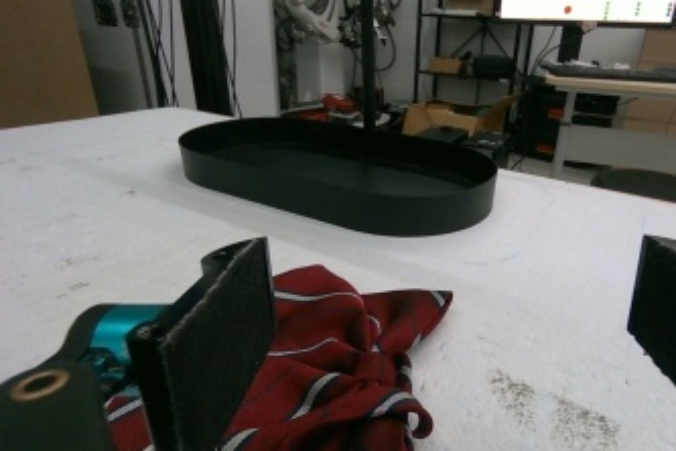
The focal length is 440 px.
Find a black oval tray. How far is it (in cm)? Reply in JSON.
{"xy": [378, 181], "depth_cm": 40.3}
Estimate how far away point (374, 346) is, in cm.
17.8
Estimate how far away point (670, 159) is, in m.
1.773
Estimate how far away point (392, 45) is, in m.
3.436
